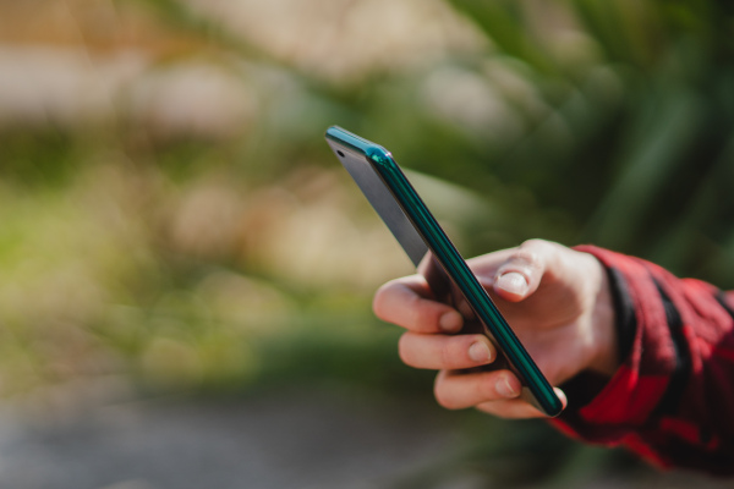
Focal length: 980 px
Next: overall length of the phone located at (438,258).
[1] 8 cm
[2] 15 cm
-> 2
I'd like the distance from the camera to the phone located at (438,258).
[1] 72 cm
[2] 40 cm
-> 2
